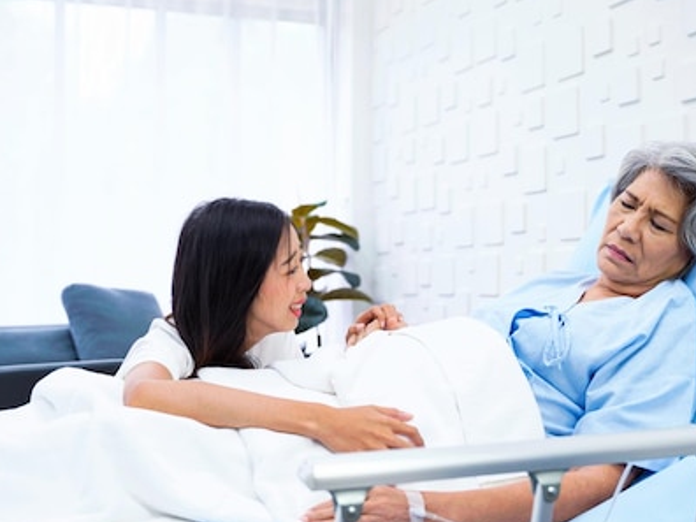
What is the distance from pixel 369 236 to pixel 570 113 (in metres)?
1.81

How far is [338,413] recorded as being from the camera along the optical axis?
133 cm

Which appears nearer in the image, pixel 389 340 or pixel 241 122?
pixel 389 340

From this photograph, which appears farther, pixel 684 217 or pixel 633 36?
pixel 633 36

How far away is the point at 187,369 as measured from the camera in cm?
166

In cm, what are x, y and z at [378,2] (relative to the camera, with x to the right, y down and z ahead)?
(15, -127, 454)

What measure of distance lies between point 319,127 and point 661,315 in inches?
132

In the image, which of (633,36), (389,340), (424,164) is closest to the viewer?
(389,340)

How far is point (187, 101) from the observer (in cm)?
452

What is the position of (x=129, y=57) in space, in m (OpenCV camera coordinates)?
(-1.04, -0.97, 4.45)

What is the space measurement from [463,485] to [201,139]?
3.47m

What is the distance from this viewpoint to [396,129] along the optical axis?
429cm

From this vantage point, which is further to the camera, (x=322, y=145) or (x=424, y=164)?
(x=322, y=145)

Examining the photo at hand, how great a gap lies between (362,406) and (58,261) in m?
3.30

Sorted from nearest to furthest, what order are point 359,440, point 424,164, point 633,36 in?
point 359,440 < point 633,36 < point 424,164

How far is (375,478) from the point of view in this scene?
2.73ft

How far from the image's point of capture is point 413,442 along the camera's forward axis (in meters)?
1.32

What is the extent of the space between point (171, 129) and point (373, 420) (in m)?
3.42

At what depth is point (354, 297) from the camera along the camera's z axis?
4.28 metres

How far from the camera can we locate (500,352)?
58.6 inches

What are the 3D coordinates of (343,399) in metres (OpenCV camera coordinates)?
(-0.01, 0.23, 1.50)

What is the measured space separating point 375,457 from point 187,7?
13.2 ft

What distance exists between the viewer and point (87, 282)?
441cm
